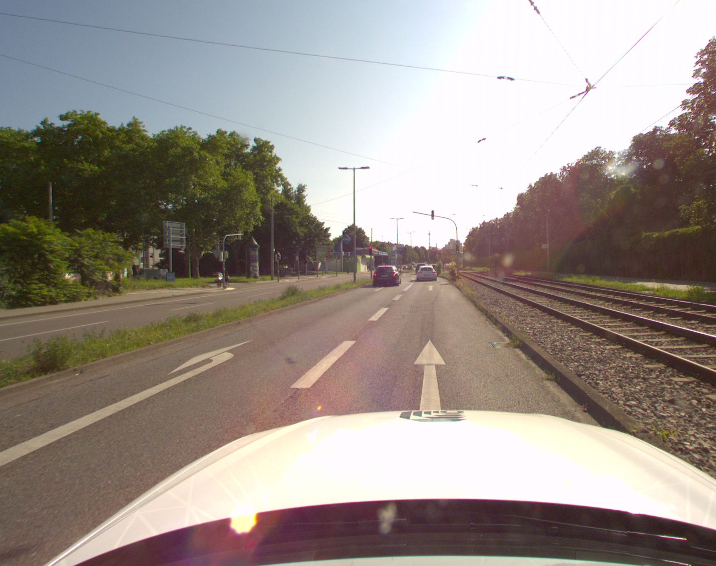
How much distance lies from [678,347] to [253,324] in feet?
33.0

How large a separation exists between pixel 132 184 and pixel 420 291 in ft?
140

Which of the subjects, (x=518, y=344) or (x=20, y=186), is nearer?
(x=518, y=344)

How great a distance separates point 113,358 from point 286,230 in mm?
68506

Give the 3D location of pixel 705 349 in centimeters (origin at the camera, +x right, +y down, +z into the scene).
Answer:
(602, 116, 589)

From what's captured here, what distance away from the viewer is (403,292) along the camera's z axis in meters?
23.1

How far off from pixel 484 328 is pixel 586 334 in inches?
94.9

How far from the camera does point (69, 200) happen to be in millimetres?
58909

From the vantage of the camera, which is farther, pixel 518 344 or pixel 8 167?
pixel 8 167

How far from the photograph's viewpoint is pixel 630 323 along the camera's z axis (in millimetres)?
8689

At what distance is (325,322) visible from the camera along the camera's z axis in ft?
37.4

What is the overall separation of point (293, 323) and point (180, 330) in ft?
9.10

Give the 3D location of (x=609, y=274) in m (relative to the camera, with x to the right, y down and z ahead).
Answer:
(20.22, -0.60, 28.32)

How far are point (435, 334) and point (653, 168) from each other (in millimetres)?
40516

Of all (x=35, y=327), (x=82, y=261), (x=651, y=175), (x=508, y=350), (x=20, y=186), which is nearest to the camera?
(x=508, y=350)

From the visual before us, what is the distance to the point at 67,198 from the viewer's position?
53.0 m

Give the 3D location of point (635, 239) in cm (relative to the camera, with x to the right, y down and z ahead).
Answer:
(1884, -283, 2350)

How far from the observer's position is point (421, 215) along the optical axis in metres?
36.0

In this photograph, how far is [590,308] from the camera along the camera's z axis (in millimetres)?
11311

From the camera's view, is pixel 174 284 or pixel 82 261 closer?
pixel 82 261

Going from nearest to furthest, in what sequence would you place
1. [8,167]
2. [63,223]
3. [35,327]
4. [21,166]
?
[35,327] < [21,166] < [8,167] < [63,223]

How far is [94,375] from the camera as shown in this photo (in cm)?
662

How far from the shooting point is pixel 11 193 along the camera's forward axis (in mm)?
55274
